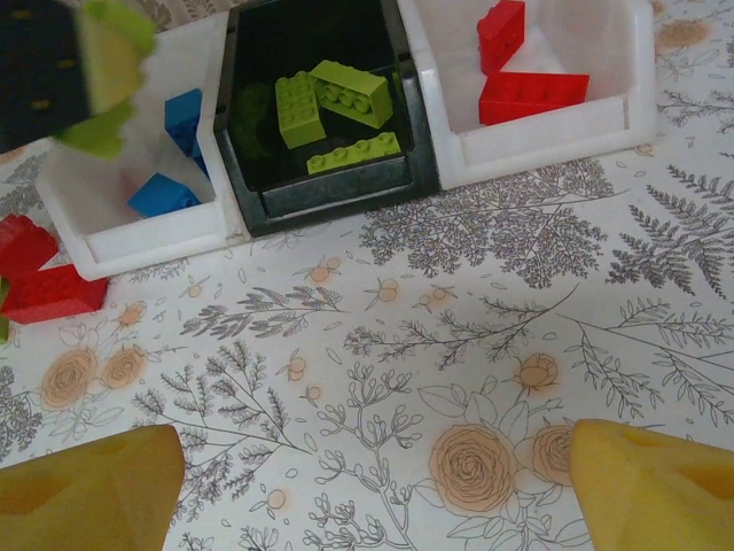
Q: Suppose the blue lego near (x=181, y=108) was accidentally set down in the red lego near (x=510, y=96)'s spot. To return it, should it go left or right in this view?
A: left
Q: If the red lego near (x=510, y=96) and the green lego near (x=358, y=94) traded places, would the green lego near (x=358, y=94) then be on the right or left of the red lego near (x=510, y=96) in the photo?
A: right
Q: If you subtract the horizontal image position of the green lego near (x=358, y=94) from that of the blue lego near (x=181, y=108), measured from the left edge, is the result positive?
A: no
